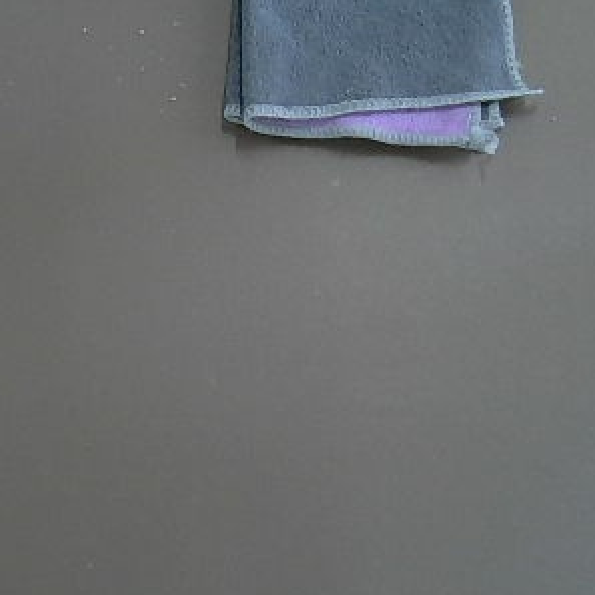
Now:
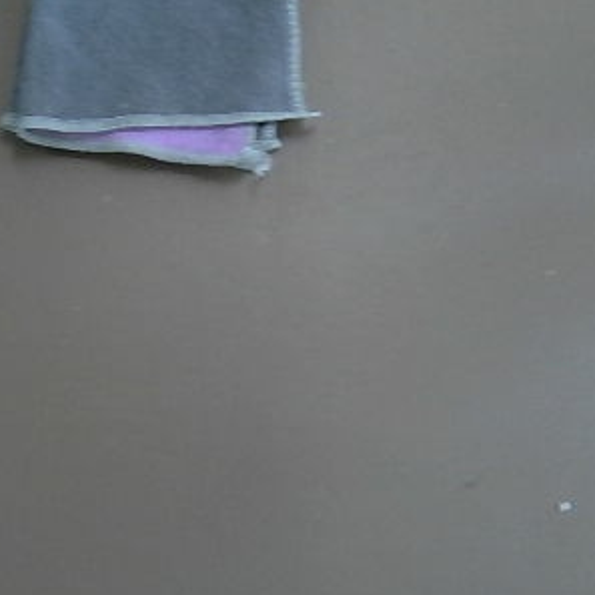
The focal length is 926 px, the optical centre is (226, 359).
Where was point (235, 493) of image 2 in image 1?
[500, 474]
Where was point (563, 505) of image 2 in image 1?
out of view
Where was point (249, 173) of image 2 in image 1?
[476, 153]
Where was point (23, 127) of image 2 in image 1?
[249, 116]
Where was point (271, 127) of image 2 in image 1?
[495, 106]
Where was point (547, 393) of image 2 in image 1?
out of view
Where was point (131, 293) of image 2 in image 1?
[370, 277]
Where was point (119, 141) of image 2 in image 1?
[345, 126]
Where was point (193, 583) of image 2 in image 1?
[467, 567]
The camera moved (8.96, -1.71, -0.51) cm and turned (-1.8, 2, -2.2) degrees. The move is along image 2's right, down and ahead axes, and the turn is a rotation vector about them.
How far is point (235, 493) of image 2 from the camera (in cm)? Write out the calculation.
Same point in image 1: (500, 474)
Lens distortion: small
Corrected for the turn = (500, 474) rotated by (1.8, -2, 2.2) degrees = (460, 453)
Parallax in x = 460 - 235 = 225 px
Pixels from centre = 460 - 226 = 234 px
Depth = (focal length * move right - pixels from centre * move ahead) / parallax = (926 * 8.96 - 234 * (-0.51)) / 225 = (8296.96 - (-119.34)) / 225 = 8416.3 / 225 = 37.4 cm
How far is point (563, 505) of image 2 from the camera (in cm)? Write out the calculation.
Same point in image 1: out of view, so can't triangulate
Estimated depth ≈ 38.0 cm
